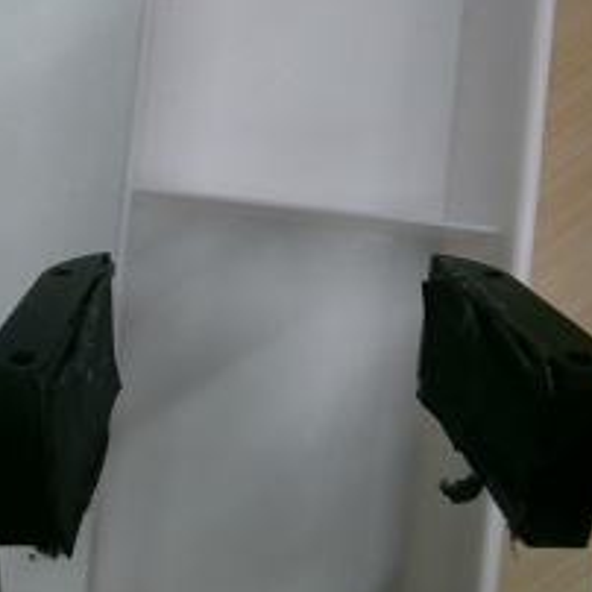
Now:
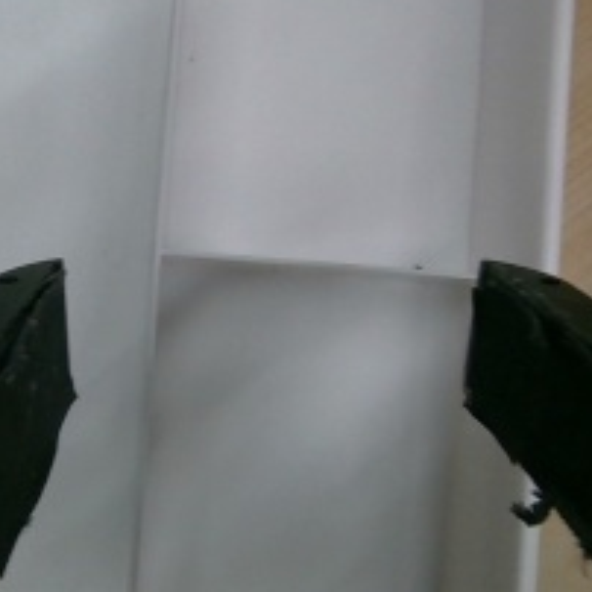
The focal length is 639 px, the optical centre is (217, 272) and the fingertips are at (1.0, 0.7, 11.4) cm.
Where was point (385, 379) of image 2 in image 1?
[356, 342]
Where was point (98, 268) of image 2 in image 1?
[67, 213]
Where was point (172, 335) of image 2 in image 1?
[137, 281]
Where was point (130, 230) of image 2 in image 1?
[99, 166]
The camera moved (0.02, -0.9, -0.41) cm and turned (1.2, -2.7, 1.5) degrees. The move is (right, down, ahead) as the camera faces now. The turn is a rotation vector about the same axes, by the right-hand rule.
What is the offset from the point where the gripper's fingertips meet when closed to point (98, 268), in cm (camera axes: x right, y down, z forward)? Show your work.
In image 1: (67, 213)
Lens distortion: small
With the camera's turn undone = (67, 213) rotated by (-1.2, 2.7, -1.5) degrees = (97, 230)
Disparity in y = 230 − 268 = -38 px
Pixels from centre = 230 − 272 = -42 px
Depth = (focal length × move down − pixels from centre × move ahead) ÷ disparity = (639 × (-0.9) − (-42) × (-0.41)) ÷ (-38) = (-575.1 − 17.22) ÷ (-38) = -592.32 ÷ (-38) = 15.6 cm
Right of the camera = (x − centre x) × depth ÷ focal length = (98 − 217) × 15.6 ÷ 639 = -2.9 cm
Down from the camera = (y − centre y) × depth ÷ focal length = (268 − 272) × 15.6 ÷ 639 = -0.1 cm
From the fingertips = (right, down, depth) − fingertips = (-2.9, -0.1, 15.6) − (1.0, 0.7, 11.4) = (-3.9, -0.8, 4.2) cm
Between the fingers? no
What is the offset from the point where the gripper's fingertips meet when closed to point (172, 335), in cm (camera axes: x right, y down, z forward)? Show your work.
In image 1: (137, 281)
Lens distortion: small
With the camera's turn undone = (137, 281) rotated by (-1.2, 2.7, -1.5) degrees = (168, 296)
Disparity in y = 296 − 335 = -39 px
Pixels from centre = 296 − 272 = 24 px
Depth = (focal length × move down − pixels from centre × move ahead) ÷ disparity = (639 × (-0.9) − 24 × (-0.41)) ÷ (-39) = (-575.1 − (-9.84)) ÷ (-39) = -565.26 ÷ (-39) = 14.5 cm
Right of the camera = (x − centre x) × depth ÷ focal length = (172 − 217) × 14.5 ÷ 639 = -1.0 cm
Down from the camera = (y − centre y) × depth ÷ focal length = (335 − 272) × 14.5 ÷ 639 = 1.4 cm
From the fingertips = (right, down, depth) − fingertips = (-1.0, 1.4, 14.5) − (1.0, 0.7, 11.4) = (-2.0, 0.7, 3.1) cm
Between the fingers? no
